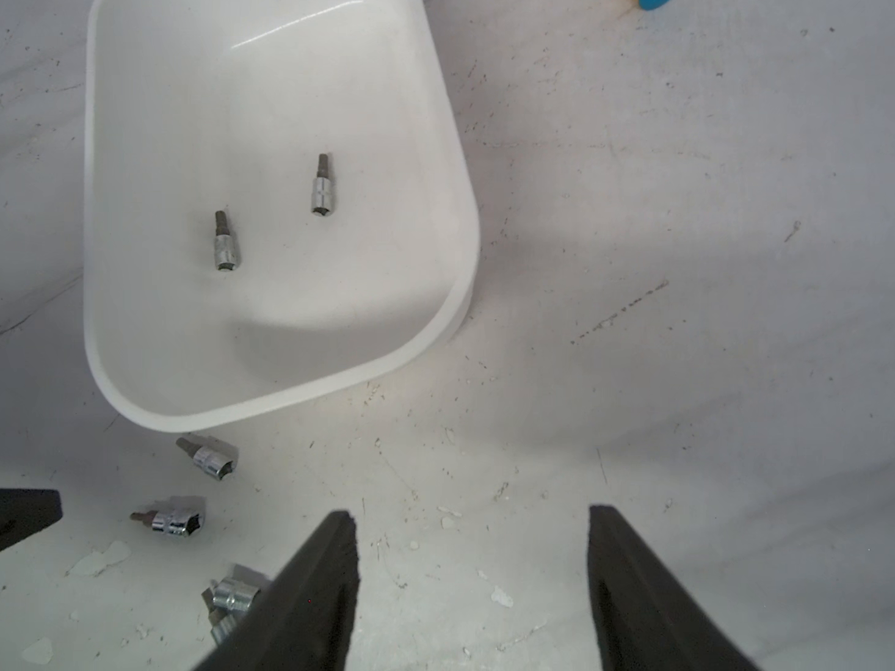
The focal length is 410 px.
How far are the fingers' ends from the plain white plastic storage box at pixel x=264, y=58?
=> 0.290 m
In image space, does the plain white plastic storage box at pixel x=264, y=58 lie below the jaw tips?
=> no
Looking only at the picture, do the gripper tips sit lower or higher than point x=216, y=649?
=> higher
